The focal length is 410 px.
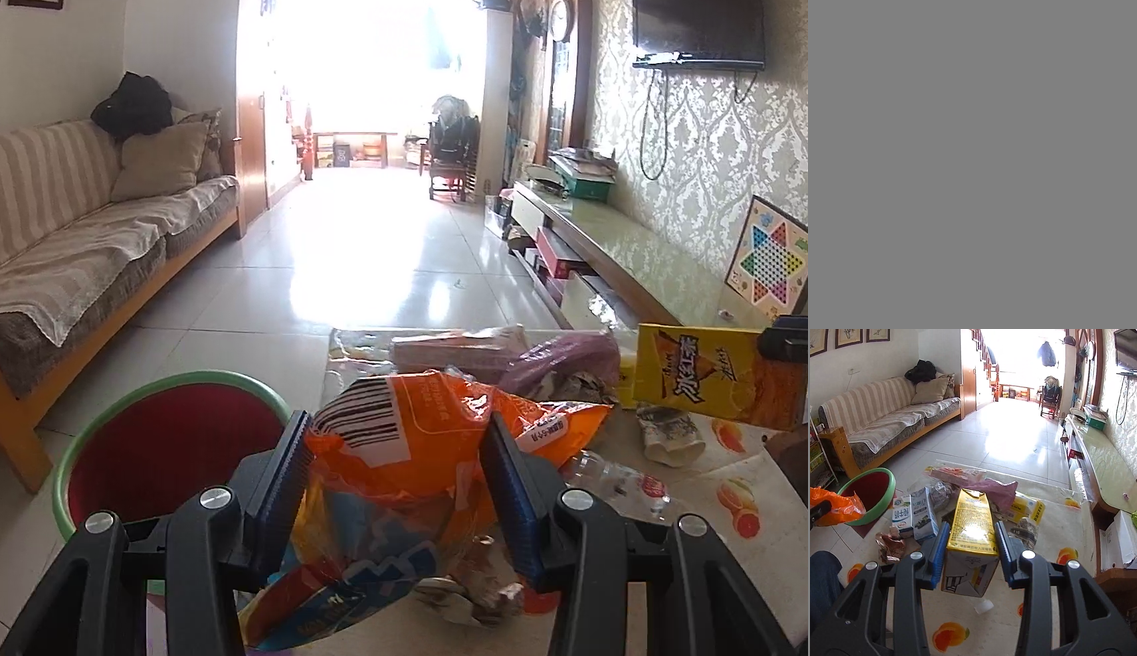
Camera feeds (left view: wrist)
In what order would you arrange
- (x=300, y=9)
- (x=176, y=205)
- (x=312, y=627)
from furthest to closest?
(x=300, y=9)
(x=176, y=205)
(x=312, y=627)

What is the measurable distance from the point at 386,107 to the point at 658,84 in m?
3.491

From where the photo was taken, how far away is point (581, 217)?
140.8 centimetres

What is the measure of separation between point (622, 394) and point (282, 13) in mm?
3469

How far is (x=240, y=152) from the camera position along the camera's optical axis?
2058 millimetres

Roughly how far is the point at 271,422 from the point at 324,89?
176.26 inches

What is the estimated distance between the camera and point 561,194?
176.7 centimetres

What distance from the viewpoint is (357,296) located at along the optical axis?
163.9 centimetres

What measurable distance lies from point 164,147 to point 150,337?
1.003m

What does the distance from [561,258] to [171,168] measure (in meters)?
1.757

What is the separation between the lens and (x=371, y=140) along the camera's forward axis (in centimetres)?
451.2

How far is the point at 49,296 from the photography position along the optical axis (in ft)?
2.373

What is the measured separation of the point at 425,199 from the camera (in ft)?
10.381

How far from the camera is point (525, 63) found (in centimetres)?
257.0

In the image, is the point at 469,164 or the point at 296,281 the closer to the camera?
the point at 296,281

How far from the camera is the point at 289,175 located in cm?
329.8

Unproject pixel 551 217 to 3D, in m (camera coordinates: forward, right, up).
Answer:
(1.484, 0.582, 0.427)

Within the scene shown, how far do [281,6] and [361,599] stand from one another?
11.614 ft

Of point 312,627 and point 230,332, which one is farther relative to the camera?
point 230,332

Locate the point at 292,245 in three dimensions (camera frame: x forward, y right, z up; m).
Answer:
(2.121, -0.604, 0.438)

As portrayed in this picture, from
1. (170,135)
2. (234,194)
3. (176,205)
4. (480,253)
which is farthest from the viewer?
(480,253)

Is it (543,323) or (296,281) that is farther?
(296,281)

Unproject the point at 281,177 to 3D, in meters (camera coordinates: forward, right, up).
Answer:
(3.052, -0.998, 1.224)
